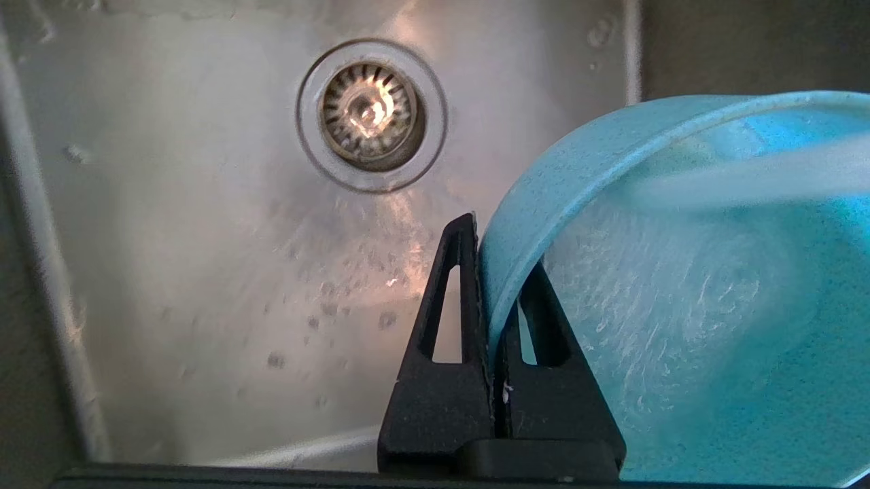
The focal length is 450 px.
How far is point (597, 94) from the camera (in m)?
0.415
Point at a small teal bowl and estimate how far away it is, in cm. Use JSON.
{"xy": [741, 406], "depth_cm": 13.7}
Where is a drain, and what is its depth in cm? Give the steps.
Pixel: (370, 104)
Opposite edges: (371, 41), (371, 191)
Size in pixels = 191 - 41 = 150 px
Physical size ≈ 11.9 cm
Depth = focal length * physical size / size in pixels = 450 * 11.9 / 150 = 35.7 cm
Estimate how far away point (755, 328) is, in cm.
14.1
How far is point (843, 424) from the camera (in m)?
0.120
